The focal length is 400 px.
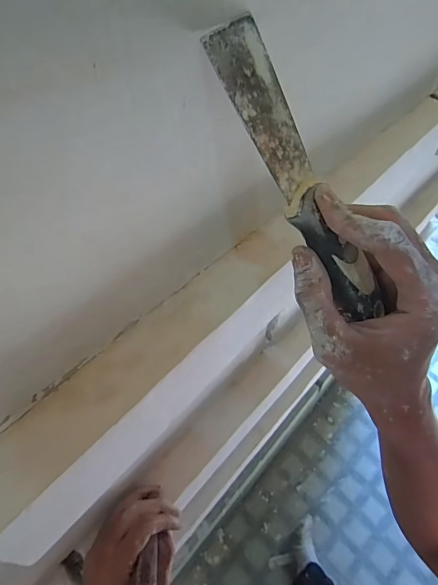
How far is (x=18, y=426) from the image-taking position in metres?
0.229

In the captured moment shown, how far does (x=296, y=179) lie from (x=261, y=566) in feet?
4.756

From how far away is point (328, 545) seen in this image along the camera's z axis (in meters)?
1.365

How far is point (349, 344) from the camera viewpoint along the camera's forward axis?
0.221 meters

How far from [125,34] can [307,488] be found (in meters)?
1.580

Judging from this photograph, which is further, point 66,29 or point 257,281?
point 257,281

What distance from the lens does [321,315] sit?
0.220 m

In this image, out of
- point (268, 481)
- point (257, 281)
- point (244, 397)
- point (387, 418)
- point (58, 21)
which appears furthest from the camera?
point (268, 481)

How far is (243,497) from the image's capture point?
141.2 centimetres

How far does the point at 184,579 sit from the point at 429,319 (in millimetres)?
1425

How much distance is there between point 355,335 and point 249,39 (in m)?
0.164

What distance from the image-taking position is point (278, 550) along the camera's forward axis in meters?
1.342

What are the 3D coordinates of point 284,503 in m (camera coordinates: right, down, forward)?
(0.234, 0.742, 1.421)

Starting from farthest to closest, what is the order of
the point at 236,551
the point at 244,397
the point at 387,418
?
the point at 236,551, the point at 244,397, the point at 387,418

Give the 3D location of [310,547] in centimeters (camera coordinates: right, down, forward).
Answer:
(29.3, 80.6, 128.2)

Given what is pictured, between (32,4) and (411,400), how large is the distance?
265mm

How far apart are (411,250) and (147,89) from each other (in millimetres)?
147

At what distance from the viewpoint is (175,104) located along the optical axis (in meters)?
0.187

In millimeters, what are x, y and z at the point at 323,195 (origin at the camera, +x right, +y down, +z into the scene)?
(56, -52, 207)

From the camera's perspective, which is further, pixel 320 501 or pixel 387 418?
pixel 320 501

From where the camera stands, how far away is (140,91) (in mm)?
168

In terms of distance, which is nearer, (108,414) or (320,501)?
(108,414)

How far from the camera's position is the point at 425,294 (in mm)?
198
